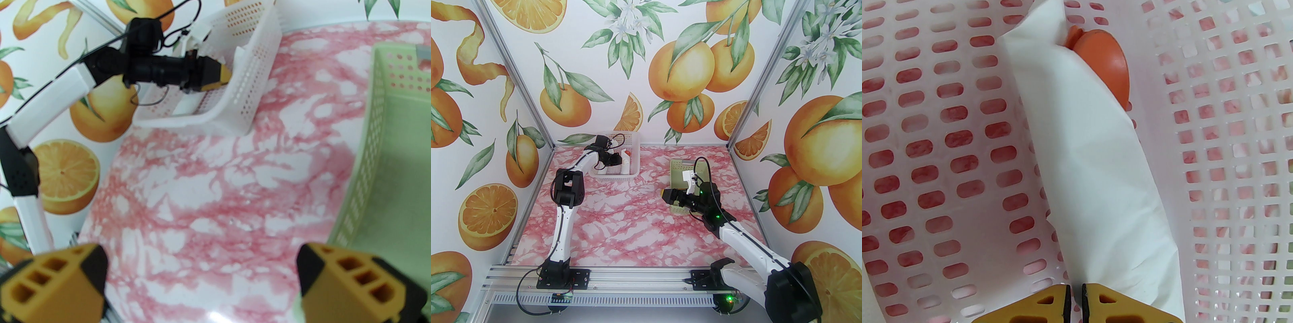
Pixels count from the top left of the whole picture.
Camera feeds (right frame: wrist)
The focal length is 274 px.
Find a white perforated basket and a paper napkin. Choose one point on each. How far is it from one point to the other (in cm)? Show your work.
White perforated basket: at (1227, 113), depth ≈ 11.4 cm
Paper napkin: at (1099, 161), depth ≈ 10.2 cm
Gap across the image ≈ 6.8 cm
Depth gap = 11.4 − 10.2 = 1.2 cm
Straight-line distance = √(gap across the image² + depth gap²) = √(6.8² + 1.2²) = 6.9 cm
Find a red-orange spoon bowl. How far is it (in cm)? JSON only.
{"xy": [1107, 61], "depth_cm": 11.1}
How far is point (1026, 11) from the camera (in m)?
0.109
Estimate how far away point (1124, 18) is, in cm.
13.4
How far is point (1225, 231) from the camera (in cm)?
12.4
